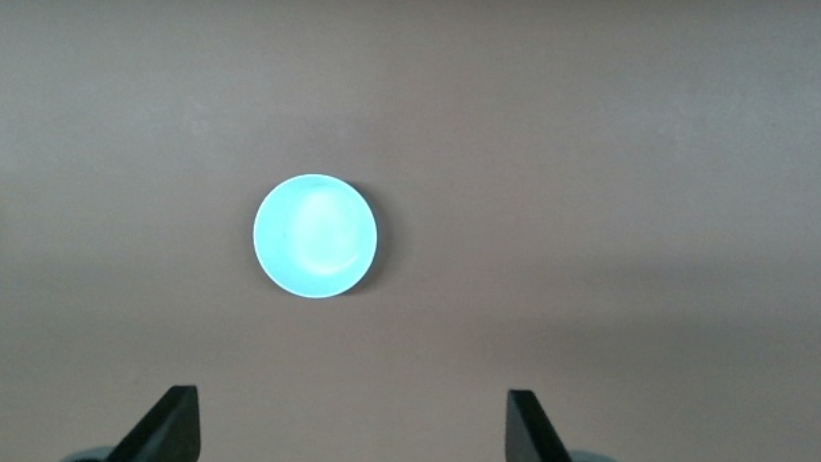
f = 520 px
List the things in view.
light blue bowl, gripper fingers, grey-brown surface
Is the blue bowl located at <315, 234> on the gripper's line, within 2 in?
no
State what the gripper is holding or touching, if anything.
The gripper isn't holding or touching anything.
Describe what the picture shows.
A round, light blue bowl sits on a plain grey-brown surface, with two dark gripper fingers at the bottom edge of the view.
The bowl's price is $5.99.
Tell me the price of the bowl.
The bowl costs $5.99.
